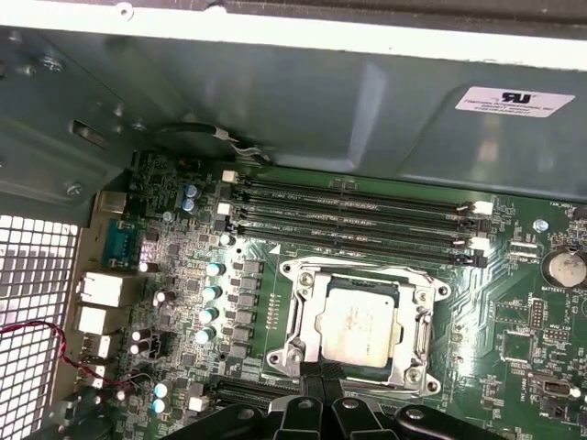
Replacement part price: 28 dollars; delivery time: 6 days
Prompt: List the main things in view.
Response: Circuit board, processor, memory slots, coin battery, metal case, sticker, red wire, black gripper

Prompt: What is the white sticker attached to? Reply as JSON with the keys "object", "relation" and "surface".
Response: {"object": "white sticker", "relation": "on", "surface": "grey metal case wall"}

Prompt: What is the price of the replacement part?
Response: The replacement part costs 28 dollars.

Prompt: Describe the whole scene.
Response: The photo looks into an open metal computer case with a green circuit board inside. A processor sits in a metal socket frame, with long dark memory slots beside it and many small components around it. Part of a black gripper reaches in from the bottom edge.

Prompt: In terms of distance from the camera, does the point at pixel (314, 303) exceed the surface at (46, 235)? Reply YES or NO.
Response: YES.

